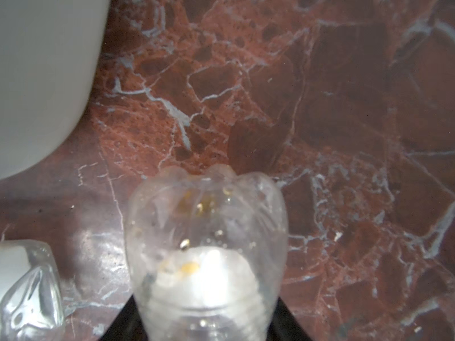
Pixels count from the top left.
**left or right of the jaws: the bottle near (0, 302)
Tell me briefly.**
Aligning the TCP with the bottle near (0, 302) requires a shift to the left.

